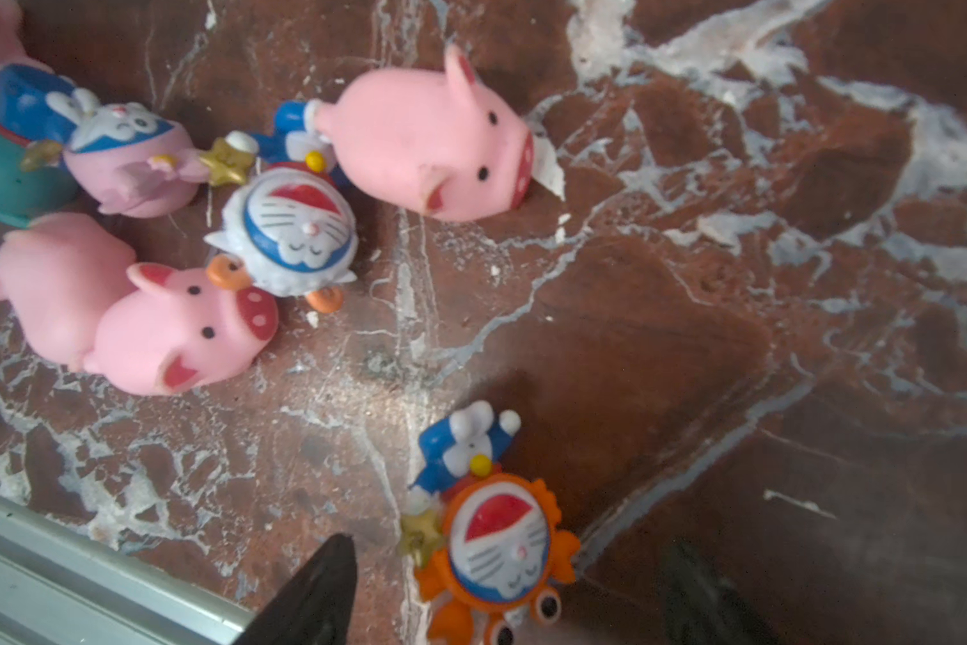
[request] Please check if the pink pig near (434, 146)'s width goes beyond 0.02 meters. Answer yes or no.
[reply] Yes.
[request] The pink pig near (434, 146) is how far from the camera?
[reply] 0.094 meters.
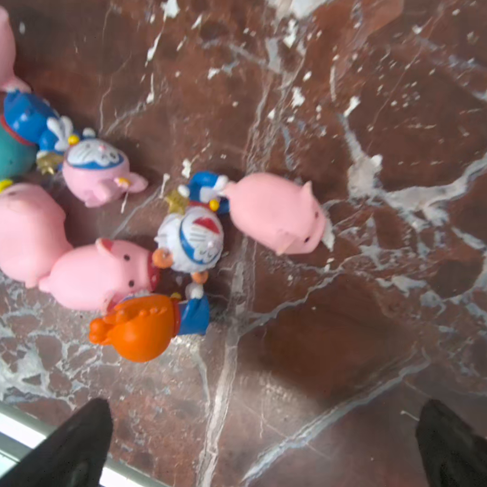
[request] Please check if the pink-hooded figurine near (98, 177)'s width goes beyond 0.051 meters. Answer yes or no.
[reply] No.
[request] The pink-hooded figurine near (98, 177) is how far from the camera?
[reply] 0.142 meters.
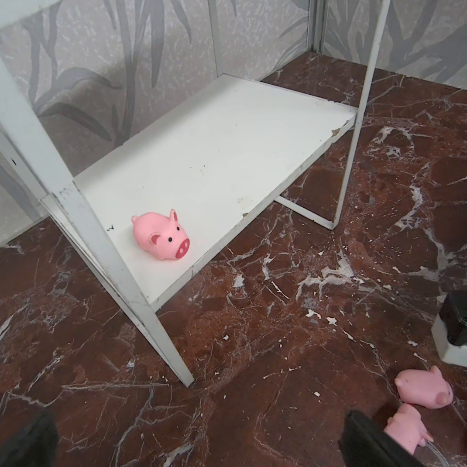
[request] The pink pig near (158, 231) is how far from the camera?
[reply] 0.225 meters.
